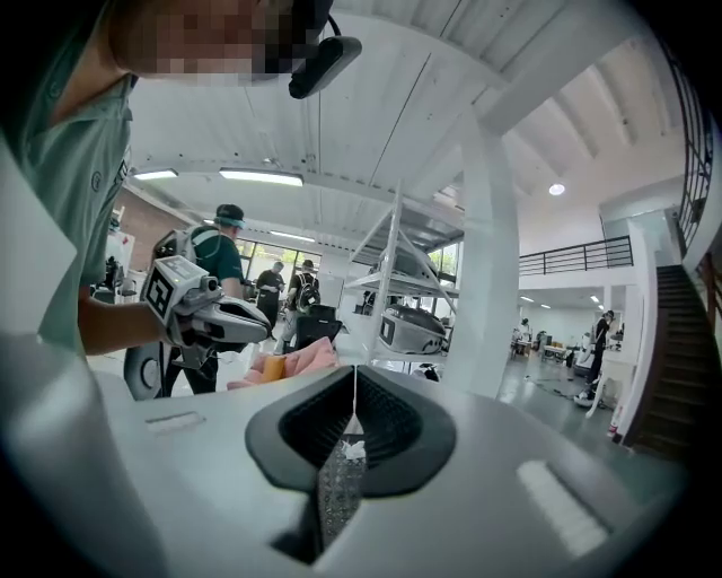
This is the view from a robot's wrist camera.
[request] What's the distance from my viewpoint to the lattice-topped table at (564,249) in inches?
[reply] not in frame
[request] Any pillar in view?
[reply] yes
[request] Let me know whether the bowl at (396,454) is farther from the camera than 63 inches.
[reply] not found
